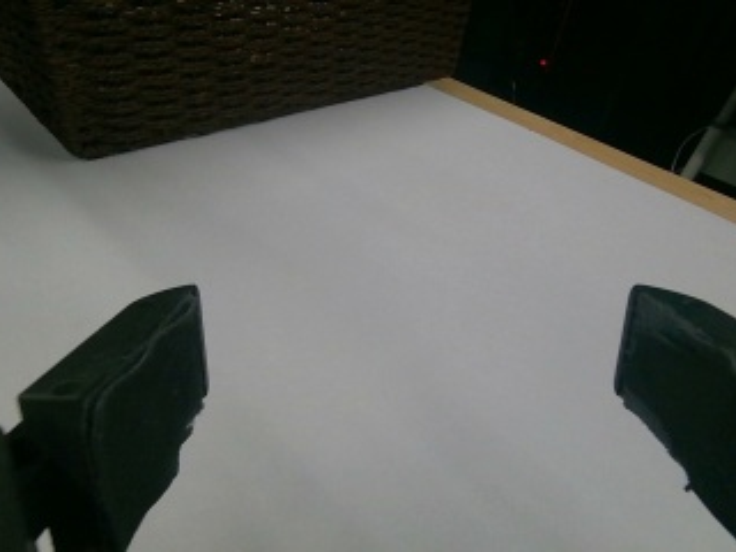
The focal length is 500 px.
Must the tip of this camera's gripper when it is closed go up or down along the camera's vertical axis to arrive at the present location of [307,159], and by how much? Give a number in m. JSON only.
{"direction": "up", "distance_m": 0.088}

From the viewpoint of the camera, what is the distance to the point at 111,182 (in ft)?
0.97

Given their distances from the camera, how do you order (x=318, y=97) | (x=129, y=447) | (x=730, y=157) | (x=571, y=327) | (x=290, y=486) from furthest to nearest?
1. (x=730, y=157)
2. (x=318, y=97)
3. (x=571, y=327)
4. (x=290, y=486)
5. (x=129, y=447)

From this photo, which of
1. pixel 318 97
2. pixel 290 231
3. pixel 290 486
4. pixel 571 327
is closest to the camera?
pixel 290 486

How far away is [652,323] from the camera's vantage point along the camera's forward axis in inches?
3.39

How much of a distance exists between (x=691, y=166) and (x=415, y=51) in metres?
1.36

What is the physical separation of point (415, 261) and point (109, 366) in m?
0.22

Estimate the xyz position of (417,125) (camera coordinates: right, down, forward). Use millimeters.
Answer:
(42, -127, 422)

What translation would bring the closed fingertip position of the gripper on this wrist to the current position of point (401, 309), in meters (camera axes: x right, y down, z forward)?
(0.007, 0.010, 0.135)

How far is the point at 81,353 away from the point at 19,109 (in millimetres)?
368

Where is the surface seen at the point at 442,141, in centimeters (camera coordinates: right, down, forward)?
(6.0, -10.8, 40.2)

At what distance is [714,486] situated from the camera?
7.2cm

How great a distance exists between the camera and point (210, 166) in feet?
1.07

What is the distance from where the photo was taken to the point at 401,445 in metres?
0.19

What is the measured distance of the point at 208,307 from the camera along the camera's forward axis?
0.757 feet

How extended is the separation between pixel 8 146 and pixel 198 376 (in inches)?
12.25

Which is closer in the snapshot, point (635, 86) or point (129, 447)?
point (129, 447)

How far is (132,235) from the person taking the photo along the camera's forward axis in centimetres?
26.2

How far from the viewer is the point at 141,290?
0.23 meters

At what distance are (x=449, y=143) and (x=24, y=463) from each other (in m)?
0.38

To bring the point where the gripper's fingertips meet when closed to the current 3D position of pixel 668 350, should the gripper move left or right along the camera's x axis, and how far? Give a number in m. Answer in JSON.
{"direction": "right", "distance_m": 0.041}

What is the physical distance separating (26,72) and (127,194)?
11.7cm

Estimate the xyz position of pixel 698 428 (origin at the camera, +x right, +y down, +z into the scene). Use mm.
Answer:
(50, 23, 75)

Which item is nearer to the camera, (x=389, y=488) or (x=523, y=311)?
(x=389, y=488)

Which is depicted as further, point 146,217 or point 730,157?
point 730,157

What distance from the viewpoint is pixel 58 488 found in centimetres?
6.2

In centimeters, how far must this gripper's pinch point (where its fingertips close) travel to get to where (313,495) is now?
9.4
